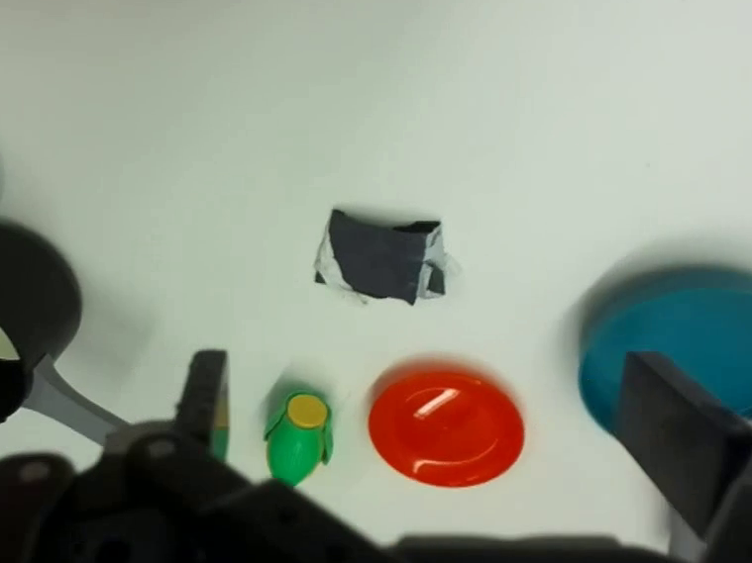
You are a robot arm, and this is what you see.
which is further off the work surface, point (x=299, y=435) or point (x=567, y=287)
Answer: Point (x=299, y=435)
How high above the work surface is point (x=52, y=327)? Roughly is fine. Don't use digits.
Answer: Four centimetres
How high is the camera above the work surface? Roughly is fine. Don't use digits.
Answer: Thirty-six centimetres
